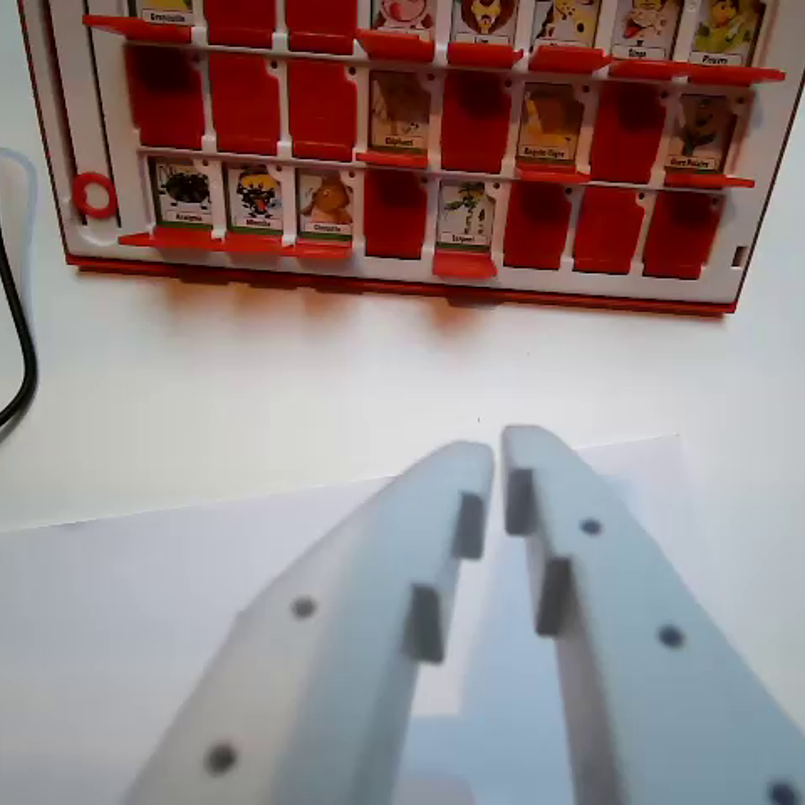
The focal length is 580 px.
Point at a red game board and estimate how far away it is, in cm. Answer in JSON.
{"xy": [415, 279], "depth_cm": 27.0}
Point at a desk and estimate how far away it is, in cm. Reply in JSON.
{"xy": [314, 393], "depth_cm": 26.0}
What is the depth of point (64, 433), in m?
0.248
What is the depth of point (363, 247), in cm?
26.3
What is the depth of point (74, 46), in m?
0.227
